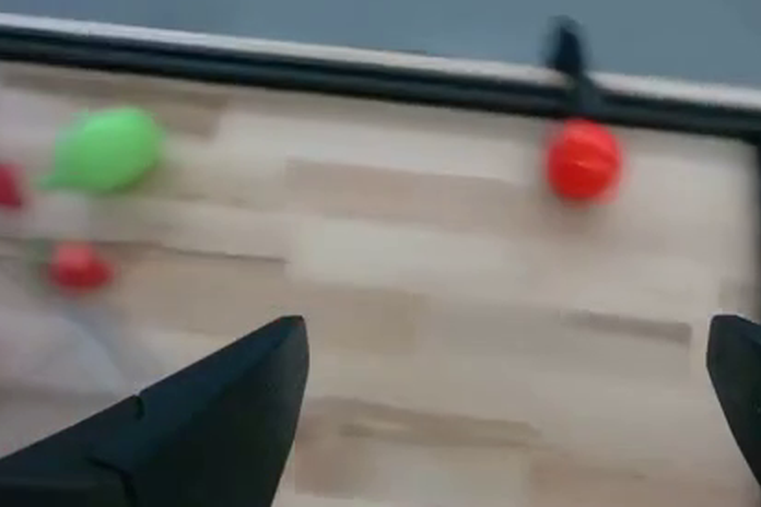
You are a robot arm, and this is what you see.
Q1. How wide must the gripper open to fit around the red ball located at (585, 159)?
A1. Roughly 0.049 m.

